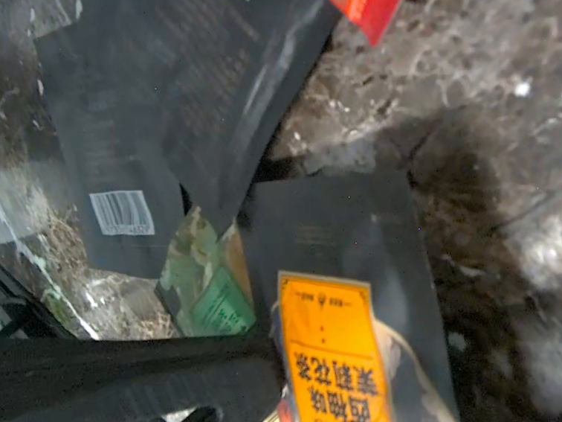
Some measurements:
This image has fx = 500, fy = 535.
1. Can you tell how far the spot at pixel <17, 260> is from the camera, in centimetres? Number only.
40.0
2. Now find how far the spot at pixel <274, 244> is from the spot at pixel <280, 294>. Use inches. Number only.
0.4
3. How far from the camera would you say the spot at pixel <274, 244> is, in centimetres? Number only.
12.8
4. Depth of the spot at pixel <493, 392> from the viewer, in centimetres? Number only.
9.9
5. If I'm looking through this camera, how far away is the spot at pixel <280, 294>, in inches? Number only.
5.1
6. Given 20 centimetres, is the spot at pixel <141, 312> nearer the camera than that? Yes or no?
no
